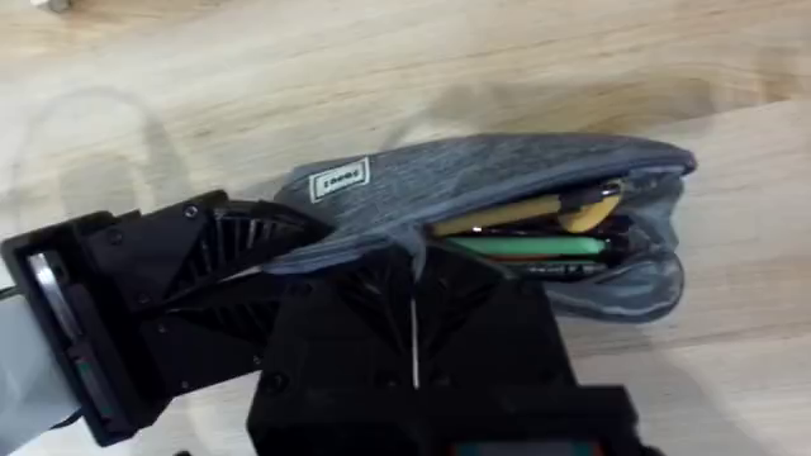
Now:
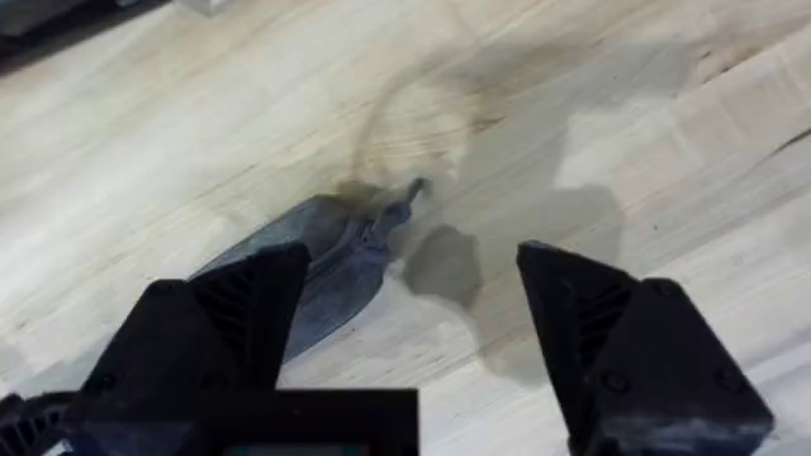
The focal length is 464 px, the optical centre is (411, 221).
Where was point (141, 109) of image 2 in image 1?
out of view
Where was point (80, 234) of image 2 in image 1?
[310, 52]
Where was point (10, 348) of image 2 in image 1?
[177, 152]
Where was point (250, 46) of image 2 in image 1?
out of view
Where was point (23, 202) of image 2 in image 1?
out of view
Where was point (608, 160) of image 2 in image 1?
out of view
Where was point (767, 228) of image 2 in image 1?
out of view
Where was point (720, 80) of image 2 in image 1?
out of view
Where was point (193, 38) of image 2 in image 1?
out of view
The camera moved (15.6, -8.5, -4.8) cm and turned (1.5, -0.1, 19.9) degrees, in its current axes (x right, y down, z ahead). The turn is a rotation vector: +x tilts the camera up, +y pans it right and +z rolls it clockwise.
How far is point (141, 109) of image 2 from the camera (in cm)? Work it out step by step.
Same point in image 1: out of view, so can't triangulate
Depth by eye ≈ 33.8 cm
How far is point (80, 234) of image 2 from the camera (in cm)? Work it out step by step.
Same point in image 1: (310, 52)
Lens distortion: small
With the camera's turn undone = (310, 52) rotated by (-1.5, 0.1, -19.9) degrees = (263, 109)
Shift in x = 263 - 80 = 183 px
Pixels from centre = 263 - 411 = -148 px
Depth = (focal length × move right - pixels from centre × move ahead) / shift = (464 × 15.6 - (-148) × (-4.8)) / 183 = (7238.4 - 710.4) / 183 = 6528 / 183 = 35.7 cm
